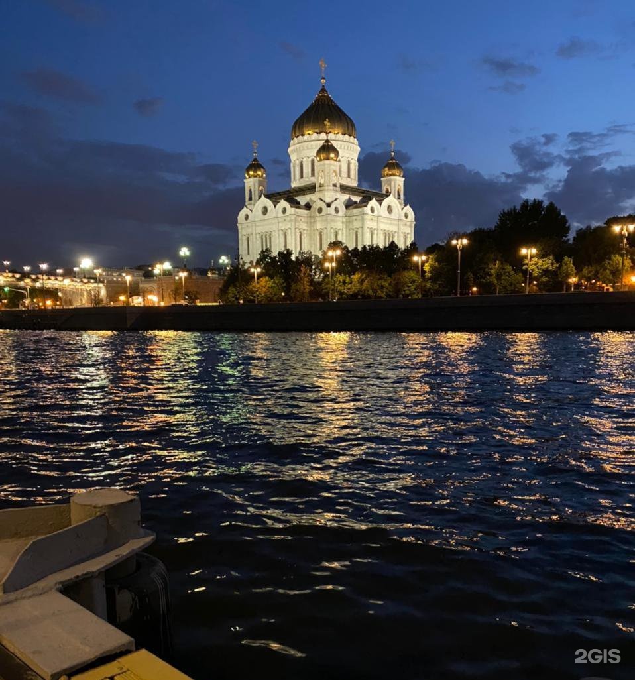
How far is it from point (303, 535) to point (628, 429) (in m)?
7.31

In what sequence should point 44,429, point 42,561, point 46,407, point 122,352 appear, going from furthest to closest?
point 122,352
point 46,407
point 44,429
point 42,561

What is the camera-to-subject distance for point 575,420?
38.4ft

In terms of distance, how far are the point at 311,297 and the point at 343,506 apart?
71.0 m

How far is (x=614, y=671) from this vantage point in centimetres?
375

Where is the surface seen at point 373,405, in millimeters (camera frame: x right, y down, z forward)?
(1242, 1463, 13711)

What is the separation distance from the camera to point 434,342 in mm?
35875

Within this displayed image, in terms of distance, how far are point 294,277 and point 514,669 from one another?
75234 millimetres

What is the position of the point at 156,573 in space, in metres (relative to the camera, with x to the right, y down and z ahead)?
(-0.95, 1.38, 3.66)

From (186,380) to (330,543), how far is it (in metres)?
15.0

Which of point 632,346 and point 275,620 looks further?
point 632,346

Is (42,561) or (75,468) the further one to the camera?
(75,468)

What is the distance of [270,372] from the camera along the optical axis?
850 inches

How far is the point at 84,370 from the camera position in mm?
24312

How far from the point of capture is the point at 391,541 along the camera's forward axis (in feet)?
18.9

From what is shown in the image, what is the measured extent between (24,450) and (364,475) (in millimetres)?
5693

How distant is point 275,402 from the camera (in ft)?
48.1

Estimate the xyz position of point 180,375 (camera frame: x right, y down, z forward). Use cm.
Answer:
(-478, 124, 2159)

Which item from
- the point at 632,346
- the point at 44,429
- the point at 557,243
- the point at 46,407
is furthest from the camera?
the point at 557,243

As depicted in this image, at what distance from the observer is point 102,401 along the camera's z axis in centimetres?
1554

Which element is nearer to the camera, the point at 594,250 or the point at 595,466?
the point at 595,466

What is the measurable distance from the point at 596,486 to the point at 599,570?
2505 mm

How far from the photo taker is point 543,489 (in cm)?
730
